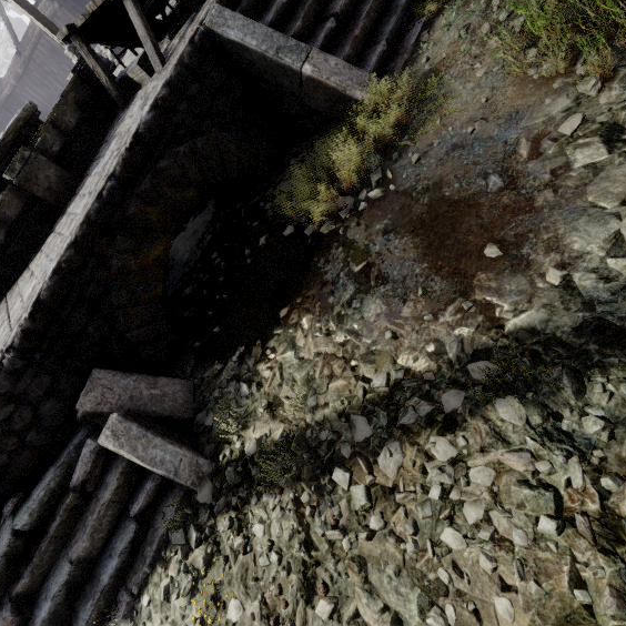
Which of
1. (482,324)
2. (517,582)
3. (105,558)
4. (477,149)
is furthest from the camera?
(105,558)

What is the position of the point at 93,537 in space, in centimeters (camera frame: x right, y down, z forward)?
(-208, 214, 331)

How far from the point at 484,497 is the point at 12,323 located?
5425 mm

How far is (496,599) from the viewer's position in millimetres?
1657

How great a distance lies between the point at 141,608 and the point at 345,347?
9.86 ft

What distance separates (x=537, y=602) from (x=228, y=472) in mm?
2330

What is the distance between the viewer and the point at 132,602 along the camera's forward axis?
3.20 metres

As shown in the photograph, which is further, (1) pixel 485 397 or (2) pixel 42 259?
(2) pixel 42 259

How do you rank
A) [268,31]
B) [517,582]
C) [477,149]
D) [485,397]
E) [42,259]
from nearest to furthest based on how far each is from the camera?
[517,582] < [485,397] < [477,149] < [268,31] < [42,259]

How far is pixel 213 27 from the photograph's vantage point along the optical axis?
397 centimetres

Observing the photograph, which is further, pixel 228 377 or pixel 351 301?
pixel 228 377

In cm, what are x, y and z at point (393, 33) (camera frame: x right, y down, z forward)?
(92, -316, 415)

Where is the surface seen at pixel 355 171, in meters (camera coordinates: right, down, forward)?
(0.44, -1.43, 3.67)

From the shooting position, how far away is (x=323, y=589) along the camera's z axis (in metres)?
2.15

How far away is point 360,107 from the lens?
3758mm

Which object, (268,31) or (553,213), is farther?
(268,31)

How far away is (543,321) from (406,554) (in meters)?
1.56

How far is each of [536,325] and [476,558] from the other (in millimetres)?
1308

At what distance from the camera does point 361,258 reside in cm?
323

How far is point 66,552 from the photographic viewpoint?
11.1 ft

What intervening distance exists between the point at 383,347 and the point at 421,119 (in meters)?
2.36

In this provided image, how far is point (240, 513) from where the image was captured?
113 inches

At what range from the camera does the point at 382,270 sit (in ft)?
9.88
